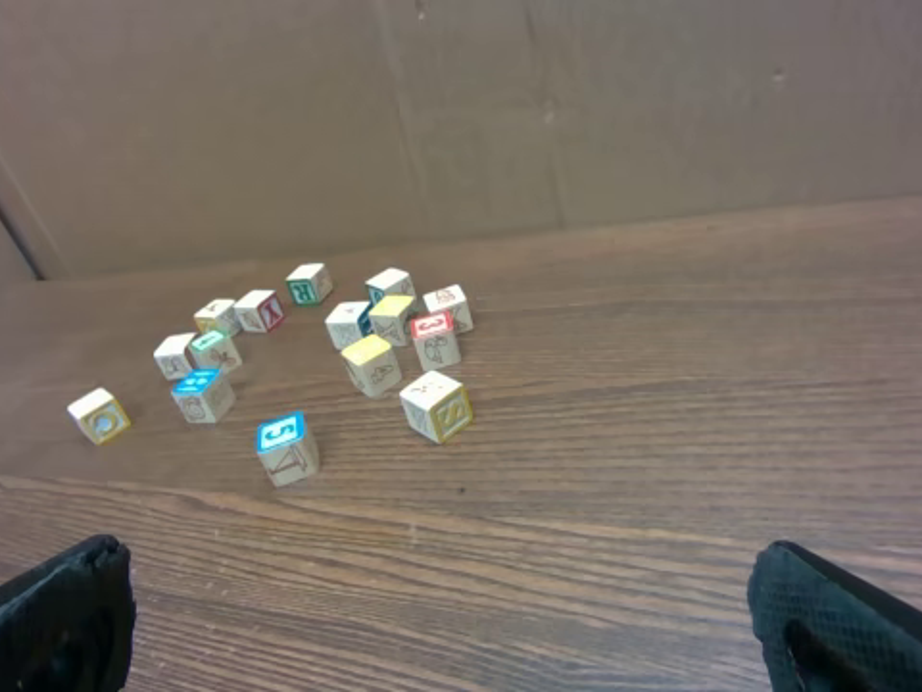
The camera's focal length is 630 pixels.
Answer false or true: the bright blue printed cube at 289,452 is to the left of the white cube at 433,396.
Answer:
true
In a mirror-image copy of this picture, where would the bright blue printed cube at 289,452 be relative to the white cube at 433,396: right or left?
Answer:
right
